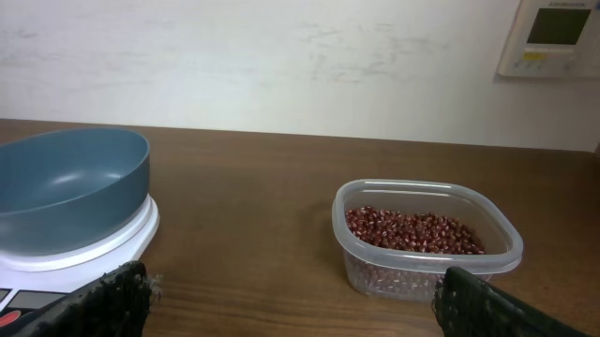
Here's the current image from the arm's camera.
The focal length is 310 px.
camera proximity the point at column 573, row 224 vs the point at column 477, row 91 ... point at column 573, row 224
estimated depth of the point at column 300, row 144 (inches) ... 23.2
estimated 3D distance, the point at column 509, row 44 to the point at column 38, row 44 (inches) ... 33.8
closer: the point at column 367, row 115 or the point at column 415, row 242 ... point at column 415, row 242
the point at column 38, row 44 depth value (inches) ... 22.5
the point at column 509, row 44 depth from viewpoint (inches) ... 20.5
